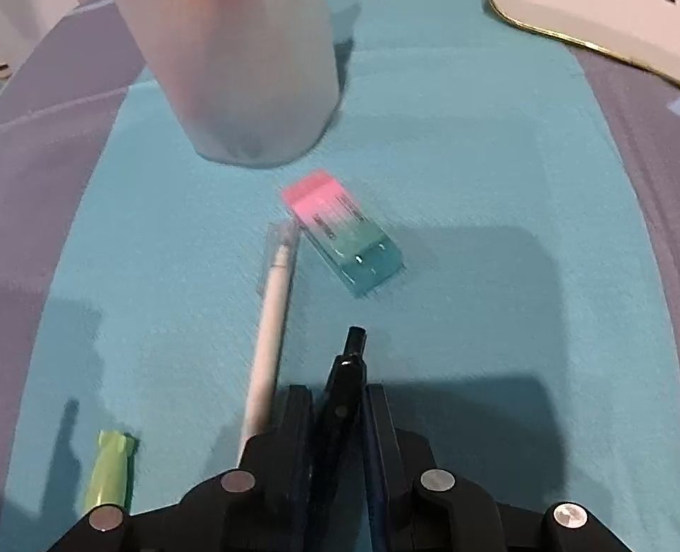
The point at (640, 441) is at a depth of 10.8 cm.
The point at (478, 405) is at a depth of 12.3 cm.
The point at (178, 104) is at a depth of 15.3 cm.
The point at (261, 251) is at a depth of 15.6 cm.
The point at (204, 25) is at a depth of 11.3 cm.
